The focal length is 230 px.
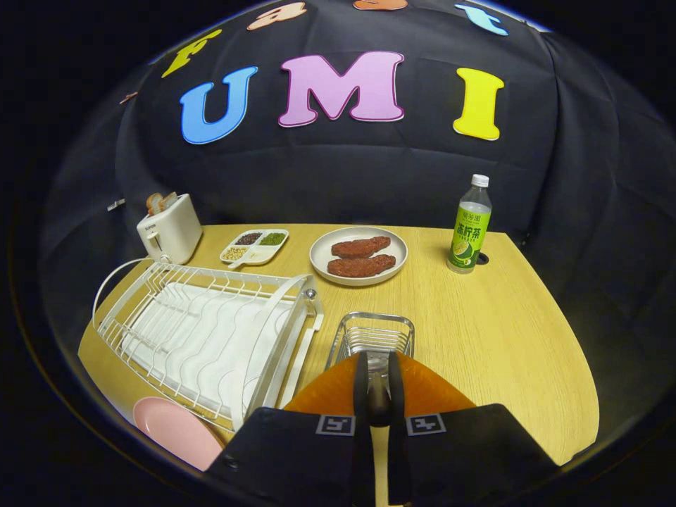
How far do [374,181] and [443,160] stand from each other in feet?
0.703

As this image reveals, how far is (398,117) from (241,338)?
66.9 centimetres

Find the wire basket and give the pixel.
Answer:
(372, 338)

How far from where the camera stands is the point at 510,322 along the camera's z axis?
0.276 metres

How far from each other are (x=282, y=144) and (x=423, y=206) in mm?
470

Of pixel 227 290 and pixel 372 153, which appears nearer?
pixel 227 290

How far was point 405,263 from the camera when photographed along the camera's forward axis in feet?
1.473

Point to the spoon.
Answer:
(378, 398)

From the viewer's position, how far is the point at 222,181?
0.675 m

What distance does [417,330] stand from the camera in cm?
30.3

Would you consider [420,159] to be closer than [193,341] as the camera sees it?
No

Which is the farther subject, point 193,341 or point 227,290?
point 227,290

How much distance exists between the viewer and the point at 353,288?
0.402m

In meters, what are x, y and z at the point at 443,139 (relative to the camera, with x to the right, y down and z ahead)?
(0.275, -0.373, 0.519)

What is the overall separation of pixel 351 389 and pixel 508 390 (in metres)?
0.256

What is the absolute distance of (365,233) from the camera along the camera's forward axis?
1.759 feet

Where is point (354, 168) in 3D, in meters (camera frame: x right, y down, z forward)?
(0.038, -0.273, 0.607)

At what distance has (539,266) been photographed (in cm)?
61.0

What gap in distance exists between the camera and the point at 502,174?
546mm
